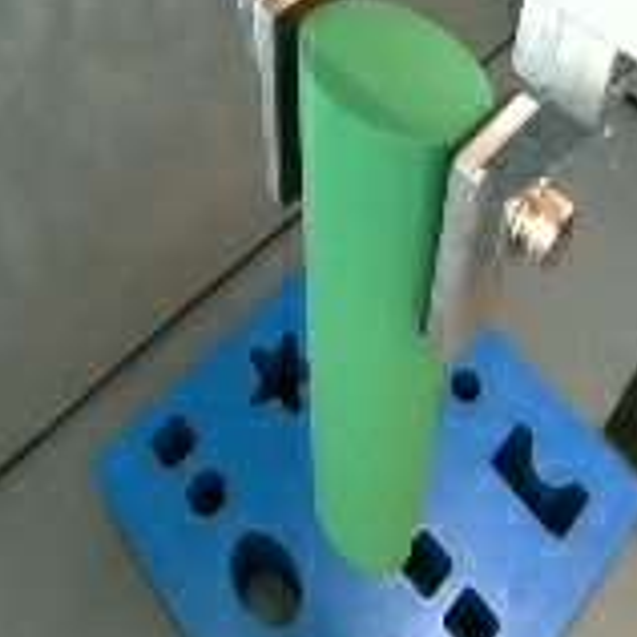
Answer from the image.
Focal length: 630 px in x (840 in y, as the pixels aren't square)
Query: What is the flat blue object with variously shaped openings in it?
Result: It is a board with holes cut in different shapes, such as a star, circles and rounded squares.
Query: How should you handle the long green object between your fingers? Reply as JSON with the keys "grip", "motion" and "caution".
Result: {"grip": "firm and even on both sides", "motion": "move slowly and line it up with a matching hole before lowering", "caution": "stop if it meets resistance, so it doesn't slip or jam"}
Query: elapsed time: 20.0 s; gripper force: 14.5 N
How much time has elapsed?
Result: 20.0 seconds.
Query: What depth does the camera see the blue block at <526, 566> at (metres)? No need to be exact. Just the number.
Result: 0.33
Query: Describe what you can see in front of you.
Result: A tall green peg with an oval end is held between two metal gripper fingers. Below it is a blue board with holes of several shapes, including a star, circles and rounded squares. The board rests on a plain grey surface.
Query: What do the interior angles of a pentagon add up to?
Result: The interior angles of a pentagon add up to 540 degrees.
